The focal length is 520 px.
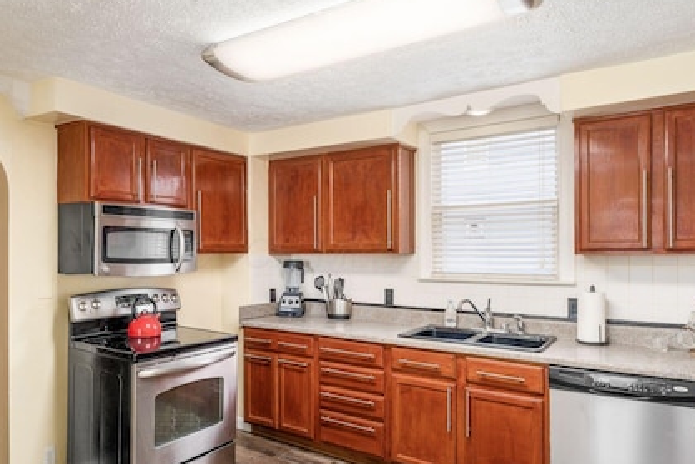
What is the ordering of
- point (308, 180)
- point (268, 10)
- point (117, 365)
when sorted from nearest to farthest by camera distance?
point (268, 10) < point (117, 365) < point (308, 180)

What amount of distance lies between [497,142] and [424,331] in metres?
1.39

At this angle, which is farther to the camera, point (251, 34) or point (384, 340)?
point (384, 340)

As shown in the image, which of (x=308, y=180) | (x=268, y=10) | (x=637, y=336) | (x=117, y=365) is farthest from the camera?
(x=308, y=180)

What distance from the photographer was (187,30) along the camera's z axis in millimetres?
2276

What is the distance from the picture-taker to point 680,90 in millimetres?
2762

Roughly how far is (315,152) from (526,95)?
1.55 metres

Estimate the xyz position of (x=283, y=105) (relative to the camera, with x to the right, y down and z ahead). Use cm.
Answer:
(-43, -82, 344)

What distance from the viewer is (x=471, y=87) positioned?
323 cm

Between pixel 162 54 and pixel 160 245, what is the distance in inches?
49.1

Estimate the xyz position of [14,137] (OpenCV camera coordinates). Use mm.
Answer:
(-1913, -545, 2832)

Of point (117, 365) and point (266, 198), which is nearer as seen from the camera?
point (117, 365)

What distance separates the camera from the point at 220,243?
12.8 ft

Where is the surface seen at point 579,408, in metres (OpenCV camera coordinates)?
(1.15, 0.89, 2.75)

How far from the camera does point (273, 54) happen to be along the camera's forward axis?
2324mm

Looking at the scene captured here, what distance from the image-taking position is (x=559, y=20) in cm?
235

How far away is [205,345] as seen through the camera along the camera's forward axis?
303cm

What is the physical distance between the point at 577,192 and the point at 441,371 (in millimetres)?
1294

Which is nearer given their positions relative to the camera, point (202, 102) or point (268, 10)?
point (268, 10)

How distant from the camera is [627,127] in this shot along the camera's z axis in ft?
9.93

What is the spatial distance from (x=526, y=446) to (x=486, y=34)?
2.12m

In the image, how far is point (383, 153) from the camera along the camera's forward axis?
3.81 m

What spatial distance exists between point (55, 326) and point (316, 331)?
5.51 ft
